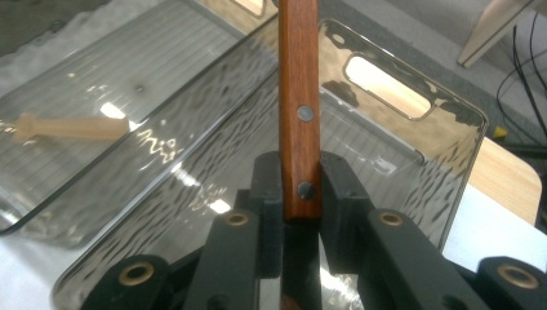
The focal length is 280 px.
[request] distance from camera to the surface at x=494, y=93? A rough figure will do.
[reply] 54 inches
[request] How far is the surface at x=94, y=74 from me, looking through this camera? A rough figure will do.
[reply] 10 inches
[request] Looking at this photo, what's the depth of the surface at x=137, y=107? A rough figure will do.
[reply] 10 inches
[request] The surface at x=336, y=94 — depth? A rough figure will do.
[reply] 11 inches
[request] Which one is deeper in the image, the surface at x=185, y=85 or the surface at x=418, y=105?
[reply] the surface at x=418, y=105
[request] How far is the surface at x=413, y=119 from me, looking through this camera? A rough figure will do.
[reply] 10 inches
